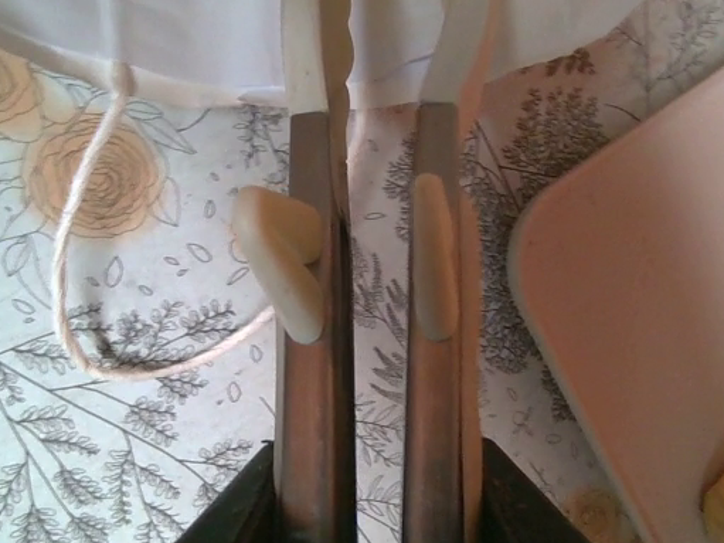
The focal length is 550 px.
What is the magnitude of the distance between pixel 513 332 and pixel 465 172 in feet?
0.217

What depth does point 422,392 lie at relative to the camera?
0.273 ft

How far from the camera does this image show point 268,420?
19.5 centimetres

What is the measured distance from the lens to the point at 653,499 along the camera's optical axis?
0.793 feet

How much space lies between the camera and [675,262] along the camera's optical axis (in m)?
0.237

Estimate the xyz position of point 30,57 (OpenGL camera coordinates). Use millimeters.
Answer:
(-100, 65, -167)

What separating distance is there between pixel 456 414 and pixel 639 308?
0.184m

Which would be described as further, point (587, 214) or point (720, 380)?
point (720, 380)

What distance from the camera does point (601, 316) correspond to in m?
0.228

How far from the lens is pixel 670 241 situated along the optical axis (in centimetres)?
23.6

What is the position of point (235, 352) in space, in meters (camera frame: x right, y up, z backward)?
(-0.043, -0.028, -0.191)

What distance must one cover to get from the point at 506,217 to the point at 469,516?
15.4 centimetres

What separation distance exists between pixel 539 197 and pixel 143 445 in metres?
0.166

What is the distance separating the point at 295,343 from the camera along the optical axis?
3.35 inches

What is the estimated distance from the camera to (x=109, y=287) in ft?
0.585

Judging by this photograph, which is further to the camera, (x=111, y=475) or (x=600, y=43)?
(x=600, y=43)

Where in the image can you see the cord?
(119, 80)

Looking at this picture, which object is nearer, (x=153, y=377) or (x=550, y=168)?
(x=153, y=377)
